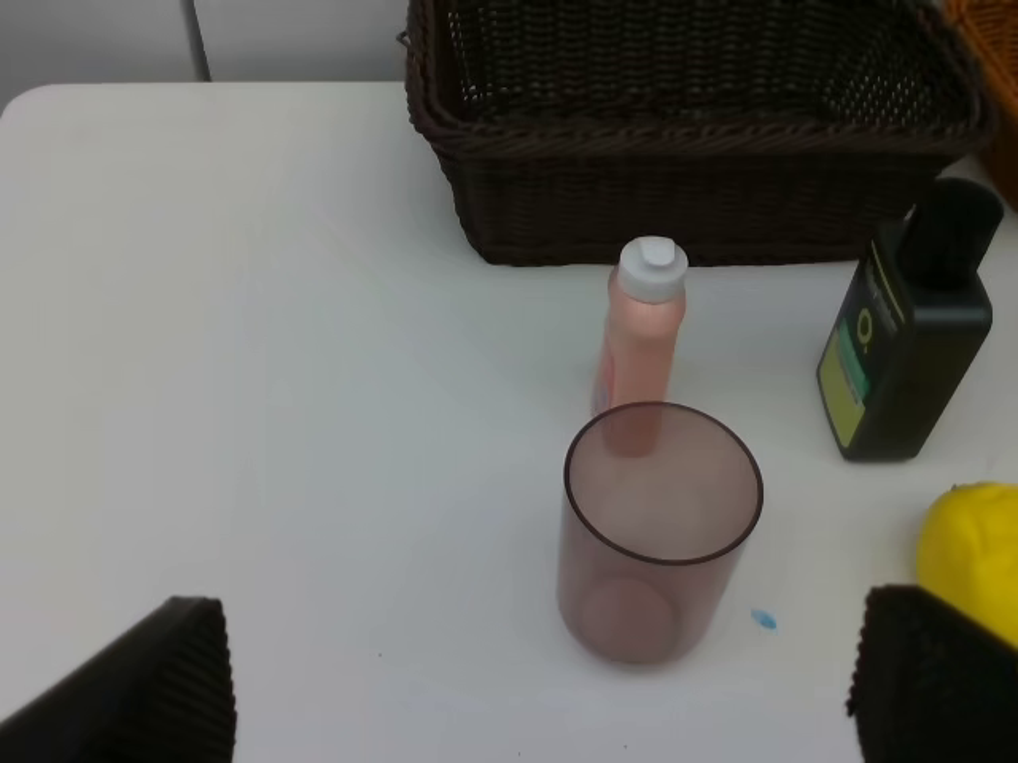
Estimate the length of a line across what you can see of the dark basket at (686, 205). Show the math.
True size ≈ 28.1 cm
Edges: (420, 133), (986, 133)
Size in the image = 986 - 420 = 566 px
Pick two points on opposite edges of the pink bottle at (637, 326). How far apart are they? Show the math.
True size ≈ 3.1 cm
Edges: (606, 322), (676, 332)
Size in the image = √((676 - 606)² + (332 - 322)²) = 71 px
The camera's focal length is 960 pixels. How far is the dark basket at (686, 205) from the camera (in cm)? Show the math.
Depth = focal length × true size / size in the image = 960 × 28.1 / 566 = 47.7 cm
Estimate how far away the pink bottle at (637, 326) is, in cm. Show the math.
Depth = focal length × true size / size in the image = 960 × 3.1 / 71 = 41.9 cm
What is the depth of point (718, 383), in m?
0.511
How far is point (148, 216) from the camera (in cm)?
58.4
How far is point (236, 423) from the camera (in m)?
0.482
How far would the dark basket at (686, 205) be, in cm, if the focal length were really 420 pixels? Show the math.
Depth = focal length × true size / size in the image = 420 × 28.1 / 566 = 20.9 cm
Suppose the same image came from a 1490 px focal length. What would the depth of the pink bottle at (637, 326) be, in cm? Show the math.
Depth = focal length × true size / size in the image = 1490 × 3.1 / 71 = 65.1 cm
